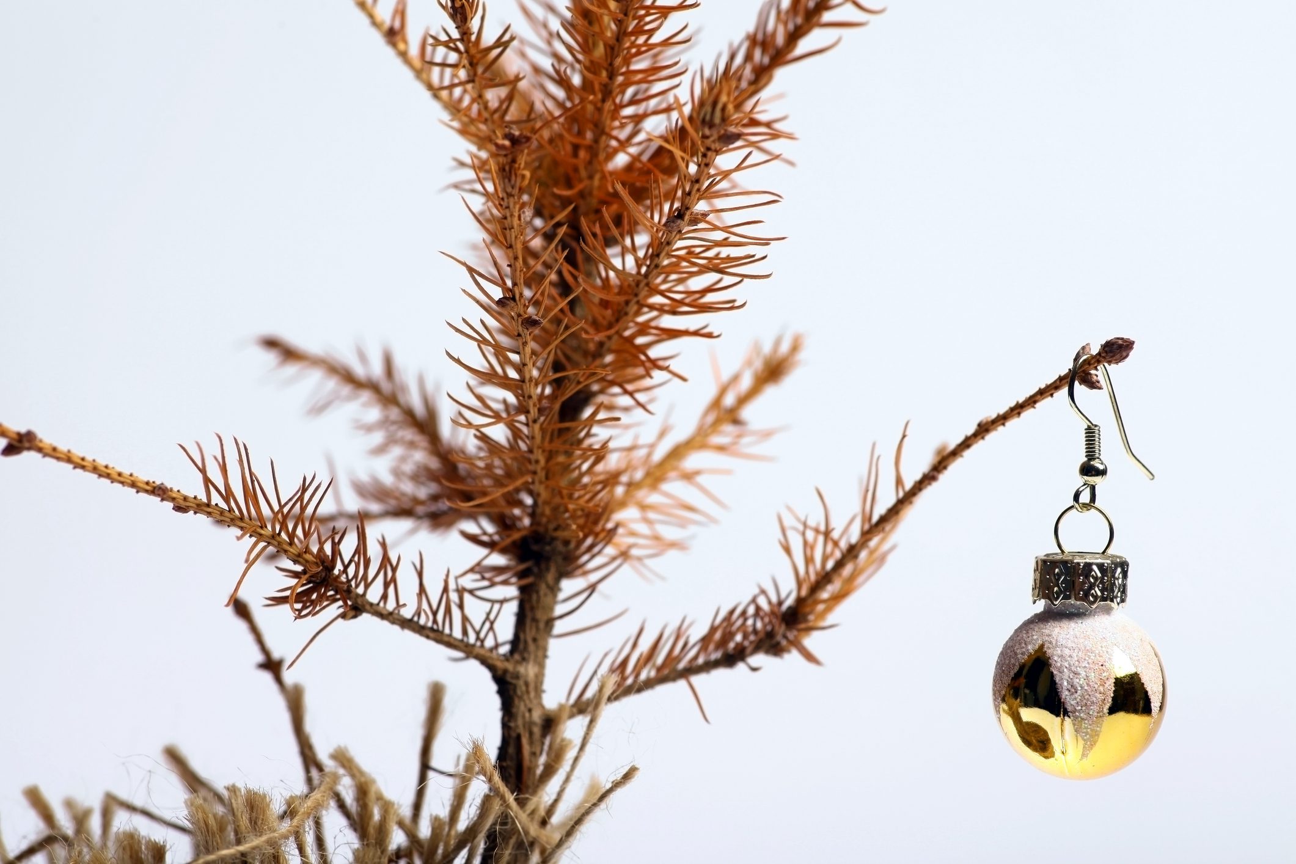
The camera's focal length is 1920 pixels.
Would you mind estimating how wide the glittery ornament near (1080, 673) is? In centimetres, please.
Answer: The true width of the glittery ornament near (1080, 673) is 1.9 cm.
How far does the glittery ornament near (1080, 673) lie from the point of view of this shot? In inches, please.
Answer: Measured from the camera, the glittery ornament near (1080, 673) is 8.4 in away.
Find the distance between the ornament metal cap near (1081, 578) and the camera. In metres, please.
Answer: The camera sees the ornament metal cap near (1081, 578) at a depth of 0.219 m.
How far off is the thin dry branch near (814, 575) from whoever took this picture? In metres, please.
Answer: The range from the camera to the thin dry branch near (814, 575) is 0.238 m.
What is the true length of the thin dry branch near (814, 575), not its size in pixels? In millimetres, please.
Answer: The longest visible dimension of the thin dry branch near (814, 575) is 86 mm.
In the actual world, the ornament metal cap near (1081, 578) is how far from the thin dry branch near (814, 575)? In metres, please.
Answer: The Euclidean distance from the ornament metal cap near (1081, 578) to the thin dry branch near (814, 575) measures 0.034 m.
